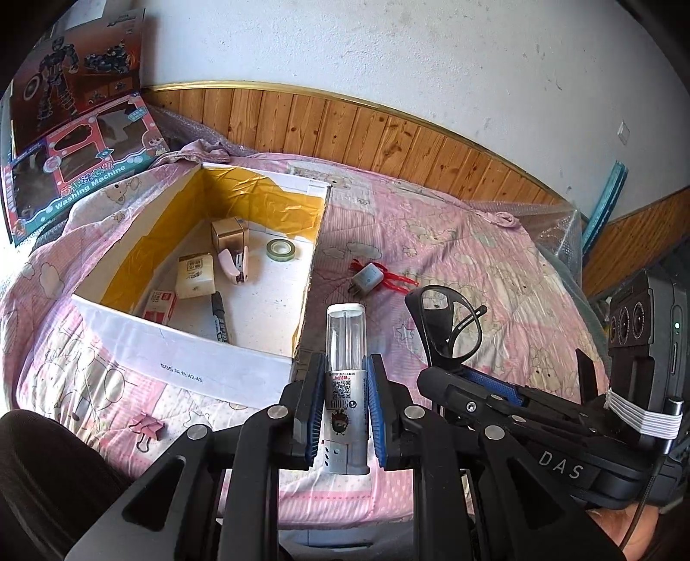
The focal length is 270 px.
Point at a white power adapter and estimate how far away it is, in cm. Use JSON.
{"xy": [370, 277], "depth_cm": 40.9}
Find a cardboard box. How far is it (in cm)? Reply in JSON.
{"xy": [250, 370], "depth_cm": 19.3}
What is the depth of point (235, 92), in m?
0.552
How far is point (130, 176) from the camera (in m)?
0.433
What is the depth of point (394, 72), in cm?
53.7
